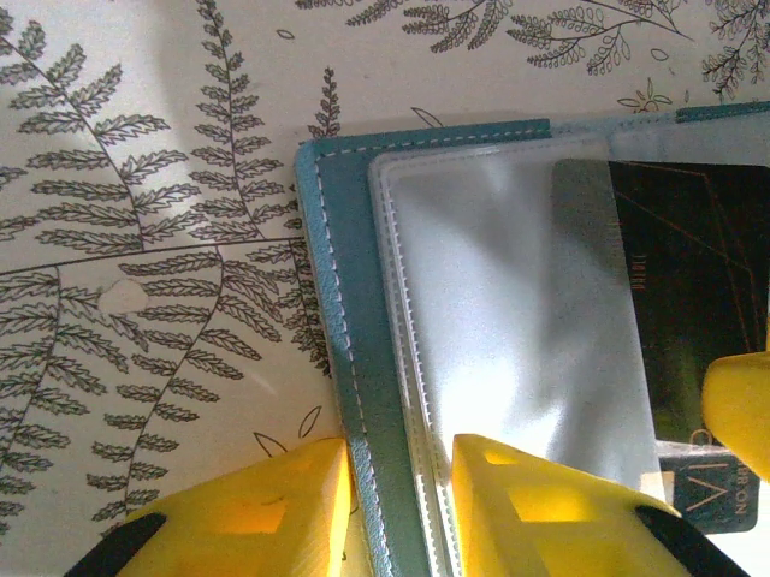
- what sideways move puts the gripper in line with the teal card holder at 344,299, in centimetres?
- Probably 1.0 centimetres left.
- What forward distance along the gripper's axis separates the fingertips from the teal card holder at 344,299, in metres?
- 0.012 metres along the approach axis.
